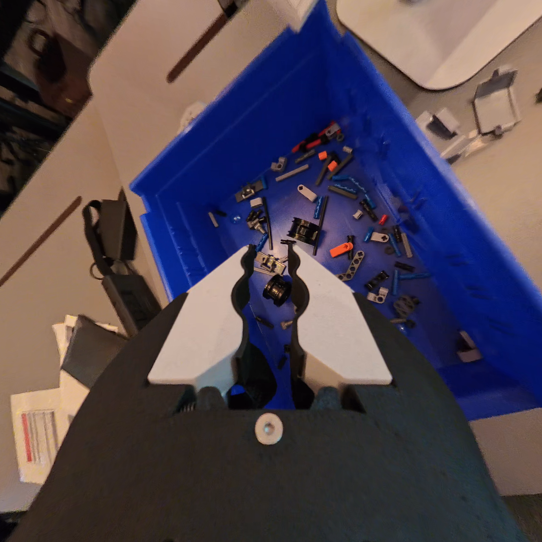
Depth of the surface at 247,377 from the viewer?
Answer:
Approximately 16.3 centimeters.
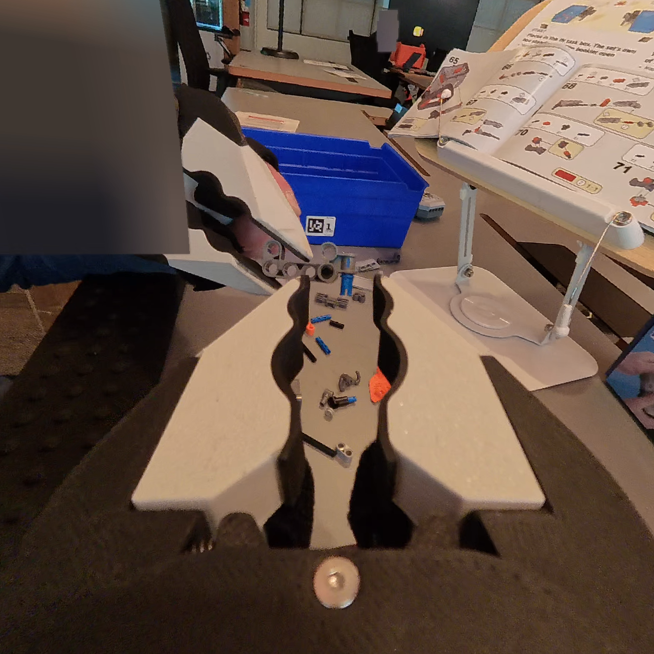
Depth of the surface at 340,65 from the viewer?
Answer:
Approximately 239.6 centimeters.
